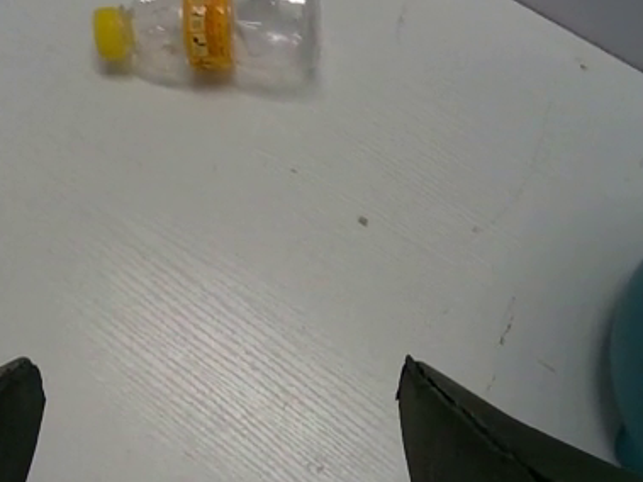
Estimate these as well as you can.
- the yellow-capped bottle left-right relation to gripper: Left.
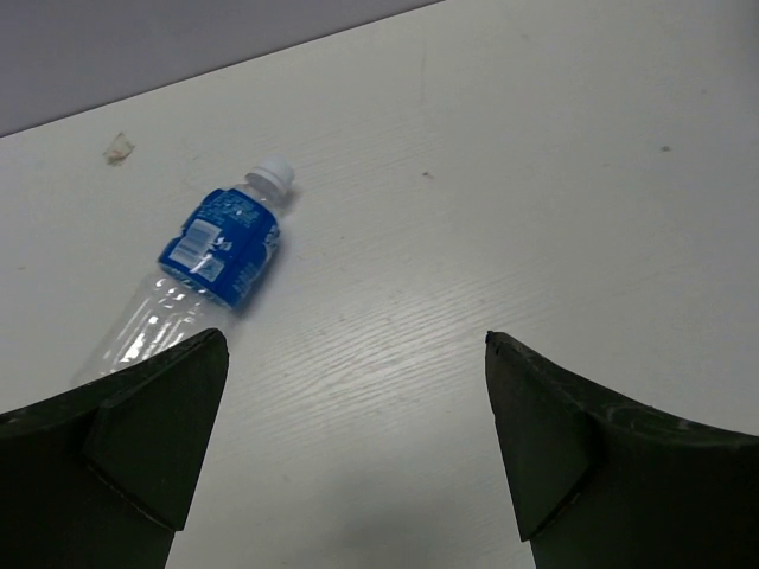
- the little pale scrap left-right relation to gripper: Left.
